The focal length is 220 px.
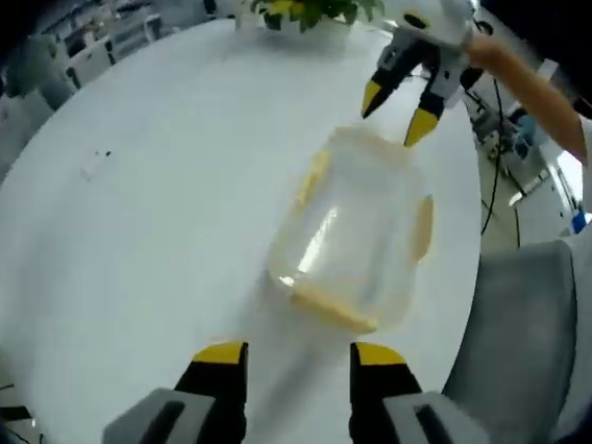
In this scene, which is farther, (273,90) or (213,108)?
(273,90)

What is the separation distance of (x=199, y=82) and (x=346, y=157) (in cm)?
33.2

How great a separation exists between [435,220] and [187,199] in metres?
0.33

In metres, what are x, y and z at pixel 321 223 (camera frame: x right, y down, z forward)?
(0.028, 0.002, 0.240)

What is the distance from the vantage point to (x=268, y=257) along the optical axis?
0.21 meters

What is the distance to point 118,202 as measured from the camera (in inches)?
8.42

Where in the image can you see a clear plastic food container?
(355,229)

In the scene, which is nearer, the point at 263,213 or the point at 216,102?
the point at 263,213

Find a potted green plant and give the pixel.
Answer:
[309,4]

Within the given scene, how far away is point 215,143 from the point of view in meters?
0.27

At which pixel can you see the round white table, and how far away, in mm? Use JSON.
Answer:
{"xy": [147, 192], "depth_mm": 226}

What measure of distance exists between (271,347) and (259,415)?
0.07 meters

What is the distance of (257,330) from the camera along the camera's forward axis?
18.0 cm

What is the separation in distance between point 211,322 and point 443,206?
0.35 metres

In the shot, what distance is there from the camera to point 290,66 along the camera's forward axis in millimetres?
414

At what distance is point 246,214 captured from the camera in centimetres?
23.1

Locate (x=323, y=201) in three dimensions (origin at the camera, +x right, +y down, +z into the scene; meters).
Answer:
(0.032, -0.024, 0.253)

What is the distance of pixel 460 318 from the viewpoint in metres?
0.21

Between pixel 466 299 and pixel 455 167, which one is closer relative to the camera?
pixel 466 299

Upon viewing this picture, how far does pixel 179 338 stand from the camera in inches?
6.44

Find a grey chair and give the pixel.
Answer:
(516, 327)
